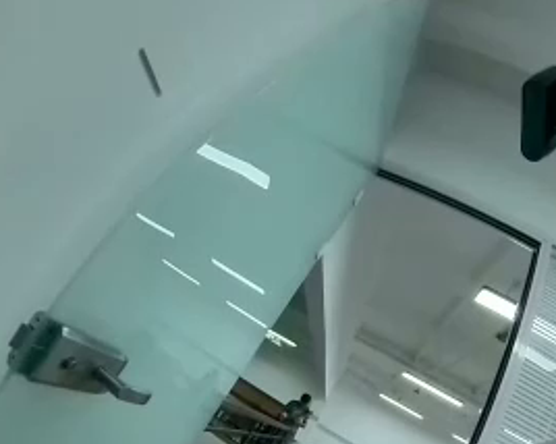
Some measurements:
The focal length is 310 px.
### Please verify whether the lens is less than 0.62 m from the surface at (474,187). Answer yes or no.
No.

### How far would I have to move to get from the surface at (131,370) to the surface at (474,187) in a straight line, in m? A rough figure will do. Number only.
1.58

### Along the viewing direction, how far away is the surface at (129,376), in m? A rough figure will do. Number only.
0.47

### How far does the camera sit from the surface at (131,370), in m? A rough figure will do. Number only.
0.47

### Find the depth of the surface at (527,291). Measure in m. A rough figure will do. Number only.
1.08

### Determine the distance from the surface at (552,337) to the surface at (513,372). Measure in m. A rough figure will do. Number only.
0.29

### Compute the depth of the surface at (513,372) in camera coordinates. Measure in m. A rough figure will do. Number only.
0.87

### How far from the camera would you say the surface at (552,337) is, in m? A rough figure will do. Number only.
0.95

